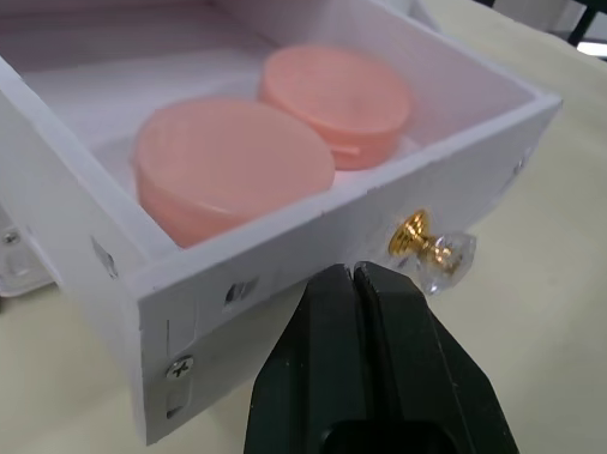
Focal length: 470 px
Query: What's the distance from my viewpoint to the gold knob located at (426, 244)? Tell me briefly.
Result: Somewhere near 4.3 in.
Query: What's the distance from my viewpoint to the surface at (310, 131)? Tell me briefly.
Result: Somewhere near 5.2 in.
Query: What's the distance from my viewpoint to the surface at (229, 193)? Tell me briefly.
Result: Somewhere near 4.2 in.
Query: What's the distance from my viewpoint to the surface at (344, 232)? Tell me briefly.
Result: Somewhere near 3.4 in.
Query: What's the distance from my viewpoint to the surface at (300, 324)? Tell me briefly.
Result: Somewhere near 2.8 in.
